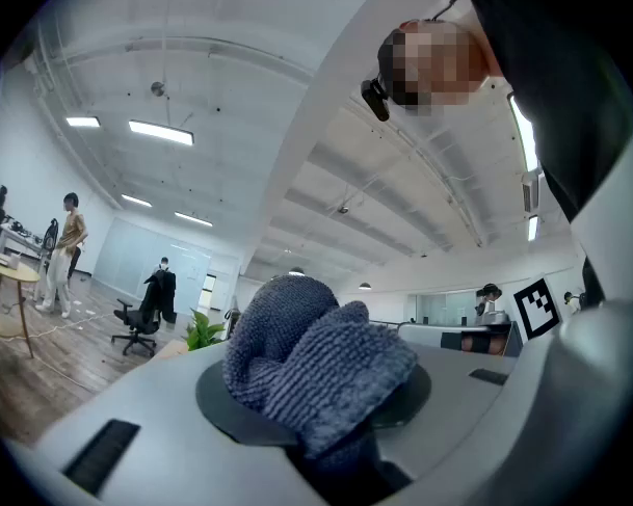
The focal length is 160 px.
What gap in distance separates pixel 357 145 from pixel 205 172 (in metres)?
3.381

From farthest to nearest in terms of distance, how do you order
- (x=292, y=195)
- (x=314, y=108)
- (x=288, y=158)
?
1. (x=292, y=195)
2. (x=288, y=158)
3. (x=314, y=108)

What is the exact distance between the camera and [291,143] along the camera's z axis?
0.926 metres

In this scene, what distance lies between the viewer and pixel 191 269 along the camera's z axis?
432.1 cm

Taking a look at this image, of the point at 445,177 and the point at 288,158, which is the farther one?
the point at 445,177

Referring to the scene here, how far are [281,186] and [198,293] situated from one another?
495.0 centimetres

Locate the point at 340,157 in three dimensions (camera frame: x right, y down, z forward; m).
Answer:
(0.414, -1.632, 2.431)

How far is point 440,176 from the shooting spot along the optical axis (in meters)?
2.134

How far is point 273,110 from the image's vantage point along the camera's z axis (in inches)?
68.11

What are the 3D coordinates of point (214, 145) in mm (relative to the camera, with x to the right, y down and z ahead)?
(-1908, -2041, 2309)

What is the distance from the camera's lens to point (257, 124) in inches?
76.47

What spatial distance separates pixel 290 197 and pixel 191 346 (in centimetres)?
359.8

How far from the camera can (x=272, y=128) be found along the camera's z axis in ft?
6.603

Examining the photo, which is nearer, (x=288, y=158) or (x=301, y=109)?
(x=301, y=109)

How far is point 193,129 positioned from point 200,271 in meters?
4.198

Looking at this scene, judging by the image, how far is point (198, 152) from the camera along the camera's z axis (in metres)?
2.417

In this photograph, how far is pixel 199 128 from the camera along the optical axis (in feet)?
6.258

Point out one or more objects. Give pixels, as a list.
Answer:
- cloth (312, 354)
